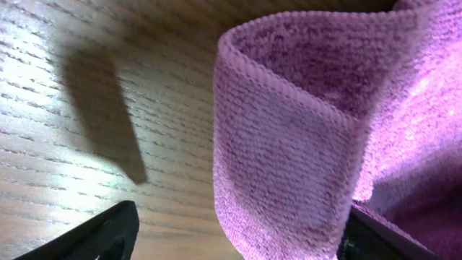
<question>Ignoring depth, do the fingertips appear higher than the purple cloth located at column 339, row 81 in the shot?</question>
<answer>No.</answer>
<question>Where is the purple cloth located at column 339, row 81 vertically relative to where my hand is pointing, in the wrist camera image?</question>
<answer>5.0 centimetres up.</answer>
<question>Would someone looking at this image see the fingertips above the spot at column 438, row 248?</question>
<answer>Yes.</answer>
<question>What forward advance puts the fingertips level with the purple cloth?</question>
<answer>1.8 centimetres.</answer>
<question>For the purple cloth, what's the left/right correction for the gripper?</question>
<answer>4.2 centimetres right.</answer>
